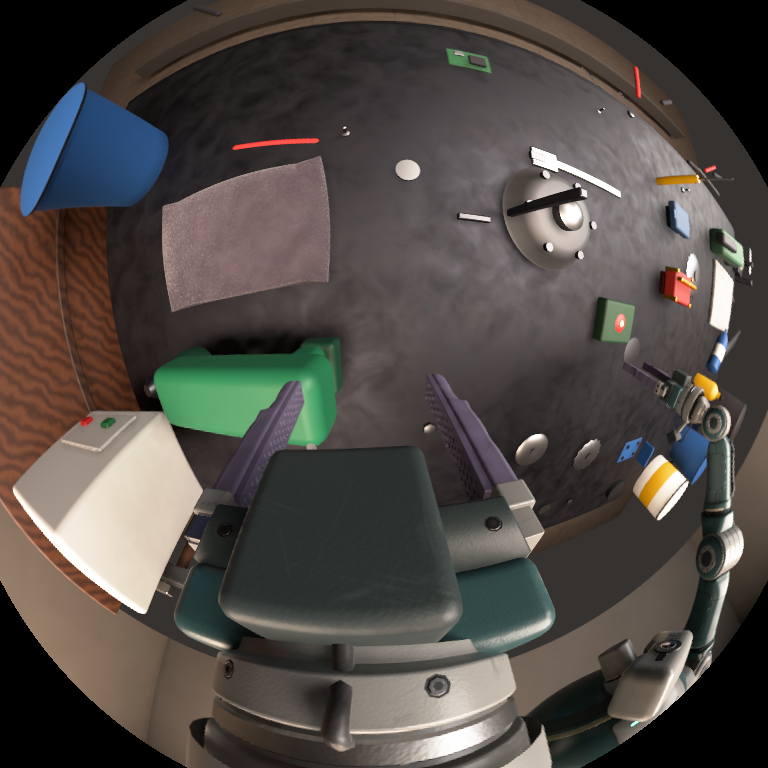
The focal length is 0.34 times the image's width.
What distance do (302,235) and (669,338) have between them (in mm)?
1076

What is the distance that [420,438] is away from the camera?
53.4 centimetres

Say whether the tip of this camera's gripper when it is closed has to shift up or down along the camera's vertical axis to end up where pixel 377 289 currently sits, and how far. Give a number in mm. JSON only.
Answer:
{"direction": "up", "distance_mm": 158}

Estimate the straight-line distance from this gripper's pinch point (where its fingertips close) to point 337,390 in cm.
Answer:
26.3

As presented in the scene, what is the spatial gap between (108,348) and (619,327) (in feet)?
4.424

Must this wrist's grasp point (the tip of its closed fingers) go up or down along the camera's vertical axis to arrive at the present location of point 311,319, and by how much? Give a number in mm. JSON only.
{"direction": "up", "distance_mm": 113}

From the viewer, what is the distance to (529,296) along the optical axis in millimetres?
420

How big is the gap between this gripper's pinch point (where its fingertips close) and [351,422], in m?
0.352

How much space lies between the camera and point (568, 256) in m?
0.342

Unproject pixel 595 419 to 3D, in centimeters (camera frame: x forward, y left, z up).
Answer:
(56.1, -59.9, -10.1)

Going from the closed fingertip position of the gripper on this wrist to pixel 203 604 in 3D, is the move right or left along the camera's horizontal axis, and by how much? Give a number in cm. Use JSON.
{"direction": "left", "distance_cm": 2.4}

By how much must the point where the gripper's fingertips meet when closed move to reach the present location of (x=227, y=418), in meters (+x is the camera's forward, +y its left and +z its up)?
(0.125, 0.190, -0.042)

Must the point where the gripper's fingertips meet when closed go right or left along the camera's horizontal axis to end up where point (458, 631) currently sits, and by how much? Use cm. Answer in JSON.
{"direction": "right", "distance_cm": 2.6}

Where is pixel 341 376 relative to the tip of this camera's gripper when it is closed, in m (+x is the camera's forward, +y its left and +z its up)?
(0.274, 0.060, 0.016)

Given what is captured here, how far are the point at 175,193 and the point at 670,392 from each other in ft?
3.255

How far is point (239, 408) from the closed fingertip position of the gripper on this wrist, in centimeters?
20.2

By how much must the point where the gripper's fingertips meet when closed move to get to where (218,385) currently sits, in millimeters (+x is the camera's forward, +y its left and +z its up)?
(107, 190, 1)

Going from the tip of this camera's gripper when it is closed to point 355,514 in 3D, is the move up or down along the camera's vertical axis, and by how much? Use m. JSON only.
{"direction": "down", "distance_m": 0.016}

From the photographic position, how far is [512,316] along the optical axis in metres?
0.436

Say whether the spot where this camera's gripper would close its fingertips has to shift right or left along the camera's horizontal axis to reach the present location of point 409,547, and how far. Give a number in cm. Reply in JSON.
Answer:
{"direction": "right", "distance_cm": 1.7}
